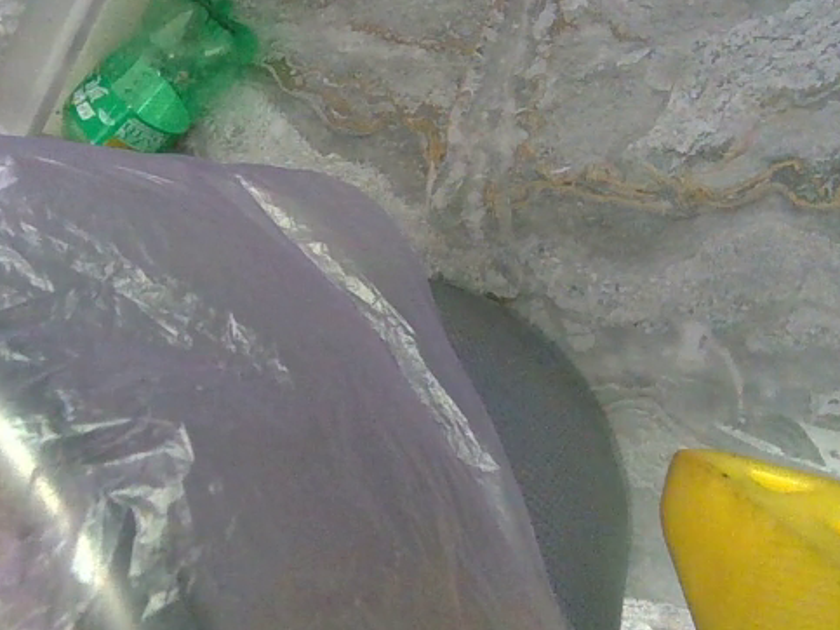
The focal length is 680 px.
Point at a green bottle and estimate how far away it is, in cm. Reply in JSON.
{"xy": [157, 82], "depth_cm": 36.7}
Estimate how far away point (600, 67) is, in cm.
30.7
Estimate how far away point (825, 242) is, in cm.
26.4
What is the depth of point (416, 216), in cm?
34.6
